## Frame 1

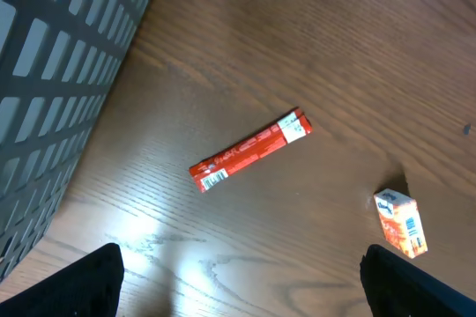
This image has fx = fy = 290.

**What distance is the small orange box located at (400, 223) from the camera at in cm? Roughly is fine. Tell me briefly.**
Somewhere near 34 centimeters.

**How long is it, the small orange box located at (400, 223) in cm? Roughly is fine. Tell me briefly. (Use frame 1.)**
Around 9 centimeters, longest side.

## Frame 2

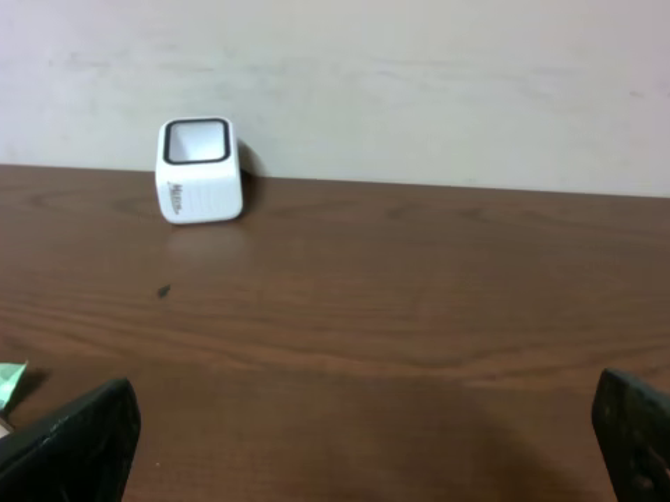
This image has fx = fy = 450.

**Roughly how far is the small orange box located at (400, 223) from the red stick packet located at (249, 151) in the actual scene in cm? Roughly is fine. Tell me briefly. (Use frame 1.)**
Around 20 centimeters, point to point.

